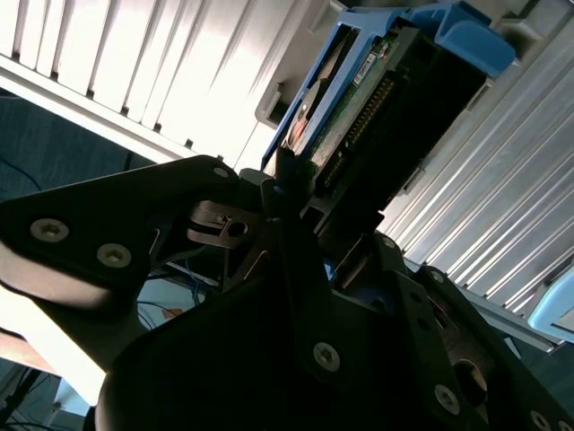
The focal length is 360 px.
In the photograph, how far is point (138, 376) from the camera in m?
0.056

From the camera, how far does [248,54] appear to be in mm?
370

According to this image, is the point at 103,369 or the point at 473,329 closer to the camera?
the point at 103,369

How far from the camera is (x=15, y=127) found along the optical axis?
1.239 m

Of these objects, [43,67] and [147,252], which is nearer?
[147,252]

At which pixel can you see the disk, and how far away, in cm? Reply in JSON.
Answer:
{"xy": [382, 94], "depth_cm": 10.7}

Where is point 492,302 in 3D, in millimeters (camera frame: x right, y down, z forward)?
(312, 134, 533)

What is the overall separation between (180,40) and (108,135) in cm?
14.1

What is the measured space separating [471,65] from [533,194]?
435 millimetres

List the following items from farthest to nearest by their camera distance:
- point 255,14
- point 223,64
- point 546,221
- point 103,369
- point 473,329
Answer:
point 546,221 > point 223,64 > point 255,14 > point 473,329 > point 103,369

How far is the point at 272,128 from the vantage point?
1.325ft

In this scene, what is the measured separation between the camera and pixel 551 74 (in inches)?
14.70

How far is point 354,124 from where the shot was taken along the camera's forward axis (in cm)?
11.6

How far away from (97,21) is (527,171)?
1.678 feet

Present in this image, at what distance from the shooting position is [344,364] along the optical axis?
0.069 meters

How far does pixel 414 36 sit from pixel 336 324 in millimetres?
81

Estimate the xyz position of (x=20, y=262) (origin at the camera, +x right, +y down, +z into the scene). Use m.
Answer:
(-0.051, 0.009, 0.067)

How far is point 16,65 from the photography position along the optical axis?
0.378m
